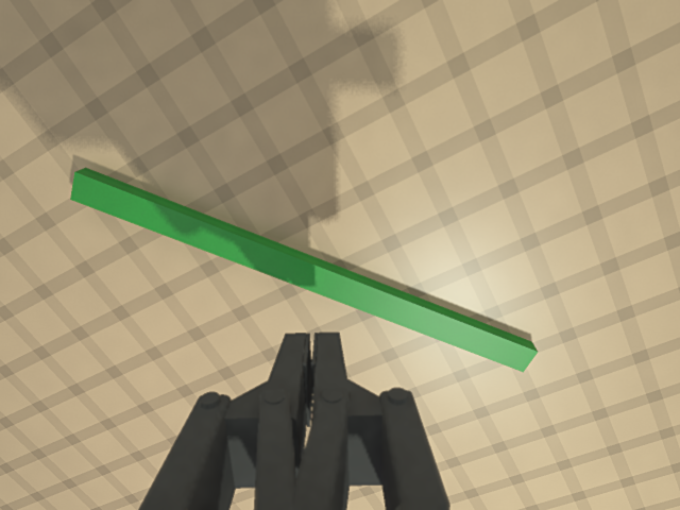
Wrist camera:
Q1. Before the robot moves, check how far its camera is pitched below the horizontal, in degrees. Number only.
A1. 66

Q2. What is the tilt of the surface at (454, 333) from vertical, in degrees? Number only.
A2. 90

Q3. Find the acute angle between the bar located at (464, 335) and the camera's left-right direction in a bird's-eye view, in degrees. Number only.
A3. 22

